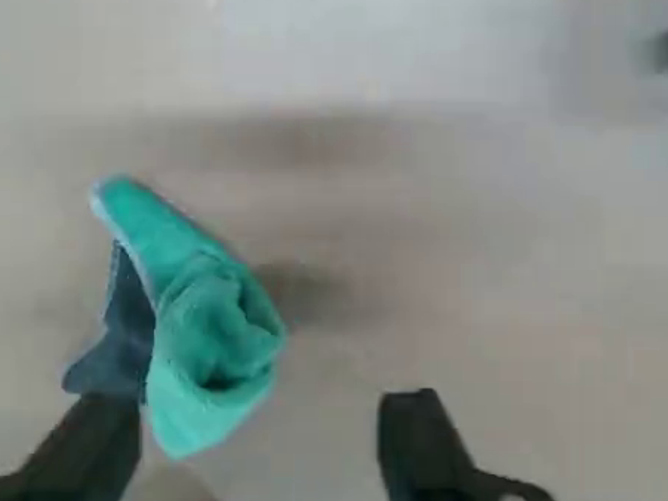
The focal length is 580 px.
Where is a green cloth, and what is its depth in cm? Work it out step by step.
Position in the image: (221, 328)
Endpoints: (172, 208), (232, 430)
Apparent span = √((232 - 172)² + (430 - 208)²) = 230 px
True span ≈ 12.1 cm
Depth = focal length · true span / apparent span = 580 · 12.1 / 230 = 30.5 cm
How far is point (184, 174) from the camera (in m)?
0.302
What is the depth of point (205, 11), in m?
0.279
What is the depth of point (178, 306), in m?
0.277
